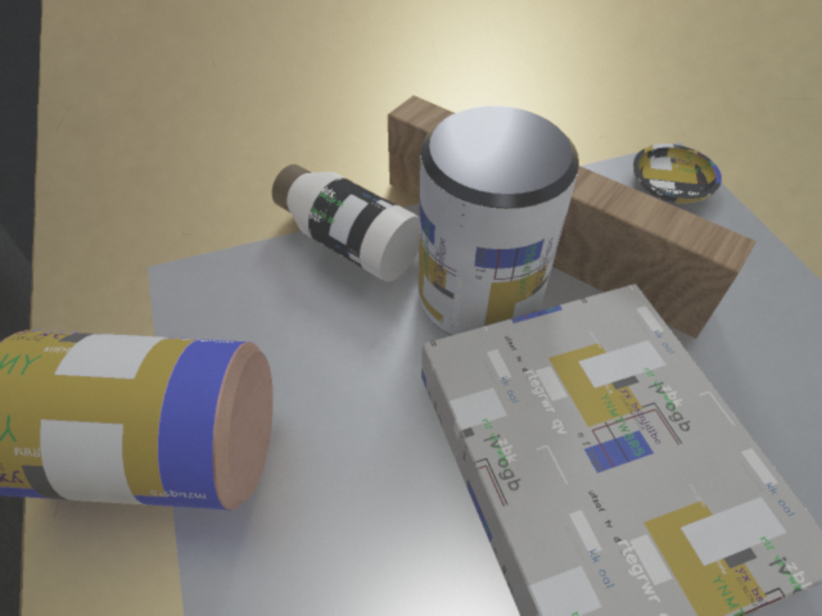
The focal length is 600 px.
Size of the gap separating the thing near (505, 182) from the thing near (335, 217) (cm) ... 1.1
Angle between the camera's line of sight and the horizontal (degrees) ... 52
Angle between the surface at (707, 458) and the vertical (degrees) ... 90
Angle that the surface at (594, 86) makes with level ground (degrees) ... 0
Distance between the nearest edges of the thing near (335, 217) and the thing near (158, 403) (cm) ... 8.9
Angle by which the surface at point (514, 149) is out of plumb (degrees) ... 90
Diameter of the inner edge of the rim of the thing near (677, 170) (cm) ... 5.3
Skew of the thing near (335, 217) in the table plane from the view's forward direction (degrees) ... 53
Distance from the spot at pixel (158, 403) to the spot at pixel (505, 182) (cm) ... 17.1
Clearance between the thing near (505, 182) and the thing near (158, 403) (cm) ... 9.5
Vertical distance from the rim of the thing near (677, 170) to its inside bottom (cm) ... 0.8
